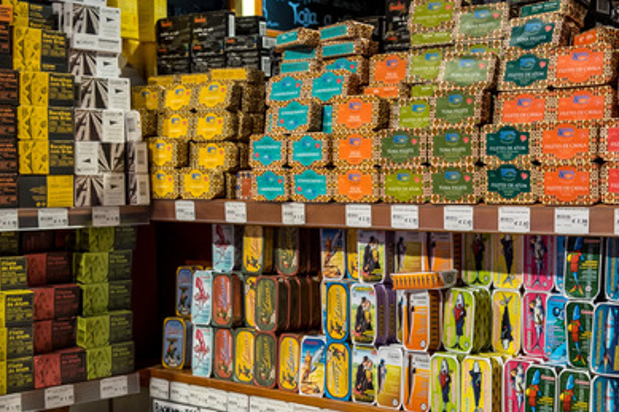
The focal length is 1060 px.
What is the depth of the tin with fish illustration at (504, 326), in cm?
357.0
